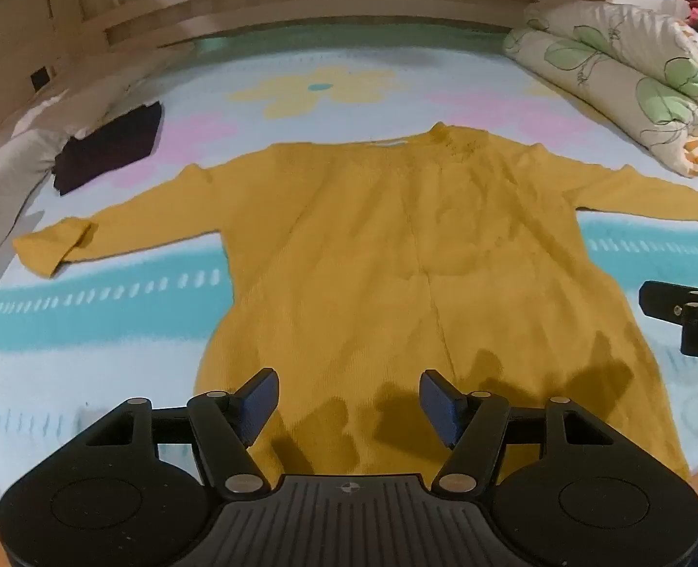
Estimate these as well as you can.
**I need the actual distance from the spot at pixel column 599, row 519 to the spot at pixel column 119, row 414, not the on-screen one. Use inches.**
4.4 in

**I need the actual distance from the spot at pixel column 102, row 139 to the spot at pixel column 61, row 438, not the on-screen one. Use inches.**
21.6 in

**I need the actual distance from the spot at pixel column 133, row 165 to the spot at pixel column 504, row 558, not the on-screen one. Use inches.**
23.6 in

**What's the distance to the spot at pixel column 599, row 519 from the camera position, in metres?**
0.043 m

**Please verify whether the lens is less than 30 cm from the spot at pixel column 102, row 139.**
Nope

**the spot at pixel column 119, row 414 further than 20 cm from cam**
Nope

